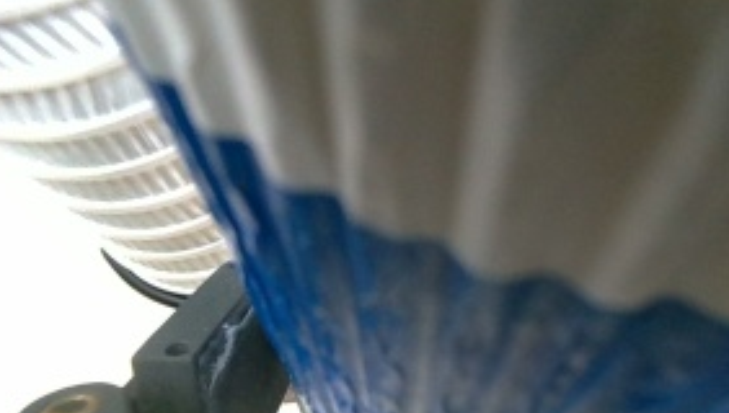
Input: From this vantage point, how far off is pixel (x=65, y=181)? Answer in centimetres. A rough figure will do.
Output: Around 15 centimetres.
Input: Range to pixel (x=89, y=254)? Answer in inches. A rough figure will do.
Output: Close to 14 inches.
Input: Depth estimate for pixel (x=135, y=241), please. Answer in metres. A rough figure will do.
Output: Depth: 0.17 metres.
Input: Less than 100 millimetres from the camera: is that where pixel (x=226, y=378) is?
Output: Yes.
